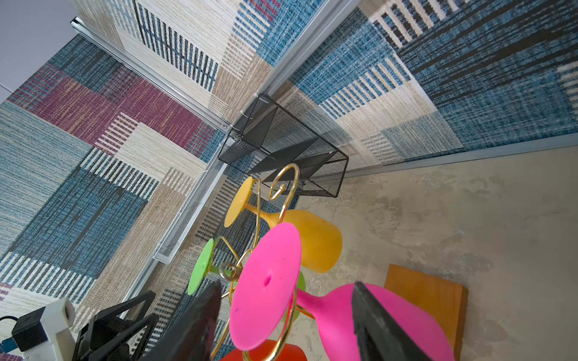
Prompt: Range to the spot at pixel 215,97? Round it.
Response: 69 cm.

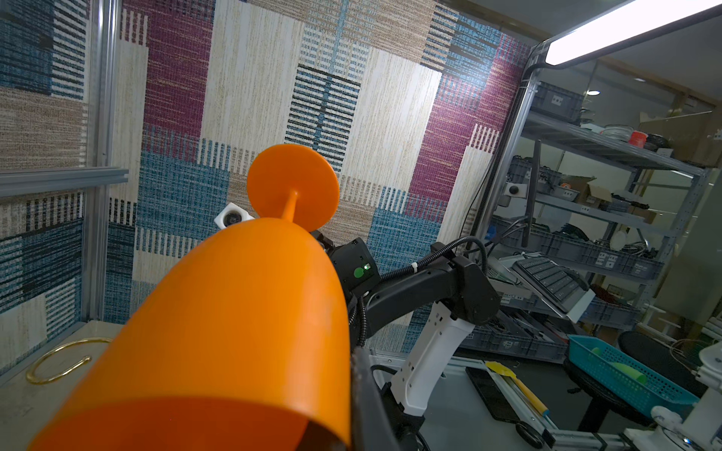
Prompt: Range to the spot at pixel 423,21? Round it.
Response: 62 cm.

